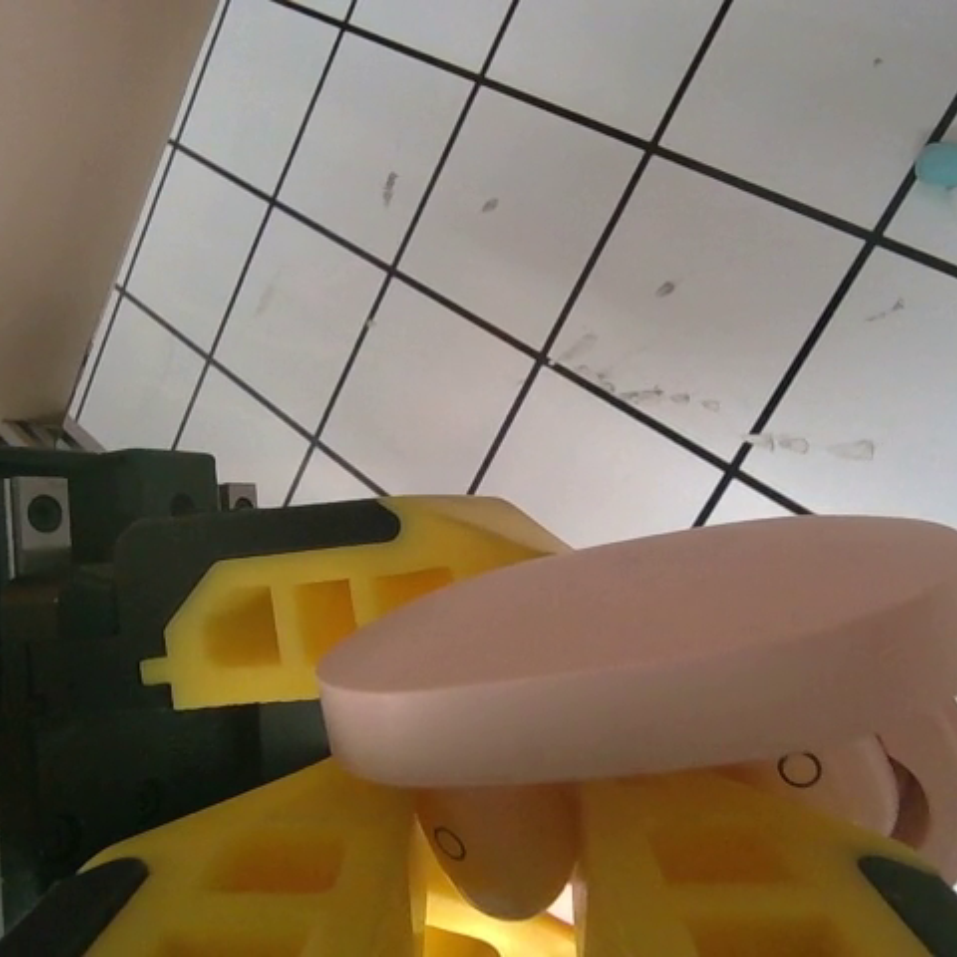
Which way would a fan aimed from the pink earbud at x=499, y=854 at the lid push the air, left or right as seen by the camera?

right

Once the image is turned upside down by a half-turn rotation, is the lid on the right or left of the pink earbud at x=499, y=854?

left

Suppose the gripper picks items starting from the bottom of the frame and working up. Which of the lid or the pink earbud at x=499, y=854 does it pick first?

the pink earbud

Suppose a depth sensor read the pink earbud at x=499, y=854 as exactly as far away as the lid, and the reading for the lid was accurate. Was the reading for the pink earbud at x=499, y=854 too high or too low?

too low

